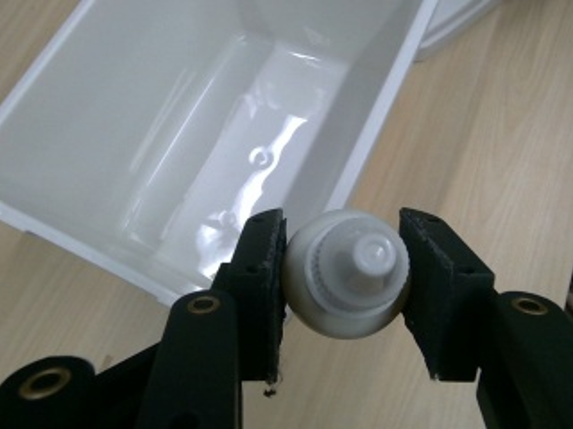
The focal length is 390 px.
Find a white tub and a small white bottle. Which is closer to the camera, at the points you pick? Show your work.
White tub: pixel (188, 118), depth ≈ 33.1 cm
Small white bottle: pixel (346, 258), depth ≈ 8.0 cm
Comparison: 8.0 < 33.1
Closer to the camera: small white bottle
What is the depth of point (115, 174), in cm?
29.0
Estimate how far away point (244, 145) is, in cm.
32.2
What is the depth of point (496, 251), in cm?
28.7
